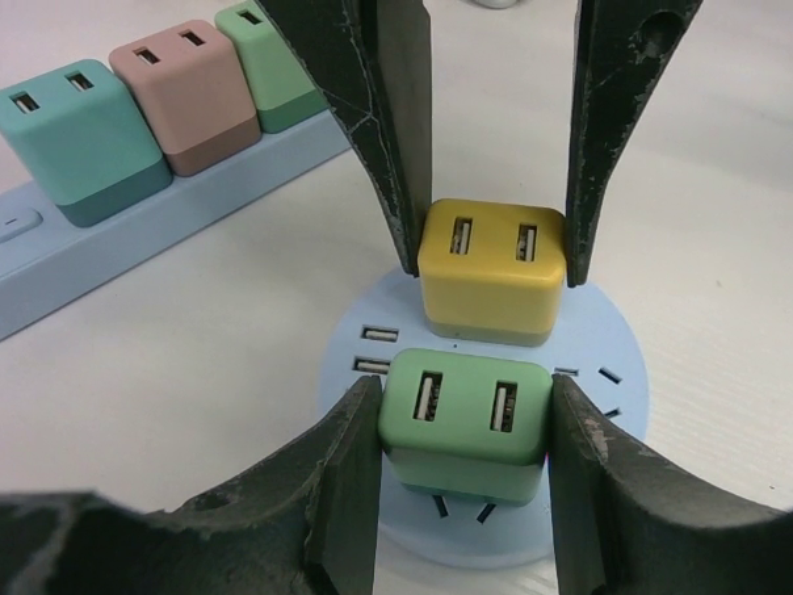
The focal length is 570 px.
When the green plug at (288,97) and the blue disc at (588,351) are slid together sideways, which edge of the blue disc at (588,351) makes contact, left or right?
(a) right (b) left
(b)
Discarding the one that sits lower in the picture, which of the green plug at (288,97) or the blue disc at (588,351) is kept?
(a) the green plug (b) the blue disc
(a)
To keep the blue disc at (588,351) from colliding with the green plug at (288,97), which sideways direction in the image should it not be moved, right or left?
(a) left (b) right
(a)
